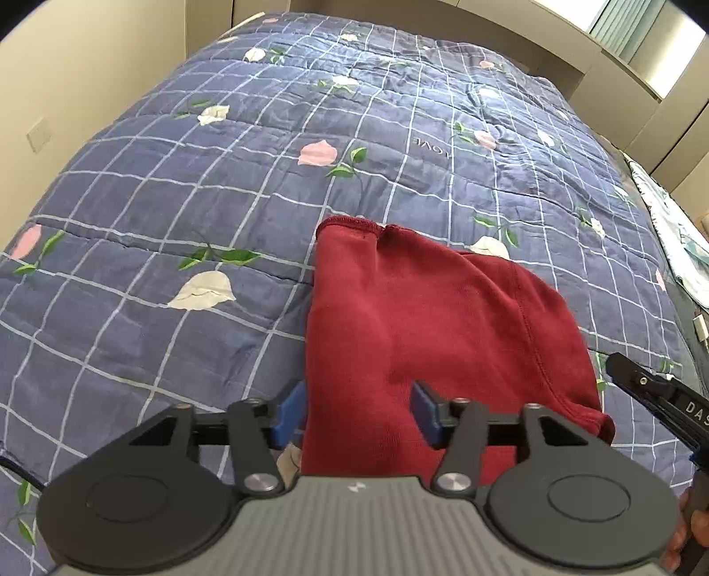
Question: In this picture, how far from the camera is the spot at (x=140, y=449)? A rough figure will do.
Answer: 6 cm

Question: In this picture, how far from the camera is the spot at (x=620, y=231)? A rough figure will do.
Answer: 44 cm

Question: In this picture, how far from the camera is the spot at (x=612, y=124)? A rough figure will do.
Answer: 111 cm

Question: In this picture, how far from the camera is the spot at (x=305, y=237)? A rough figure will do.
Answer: 28 cm

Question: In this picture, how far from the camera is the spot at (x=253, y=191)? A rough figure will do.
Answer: 30 cm

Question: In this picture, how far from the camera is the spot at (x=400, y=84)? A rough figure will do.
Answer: 51 cm

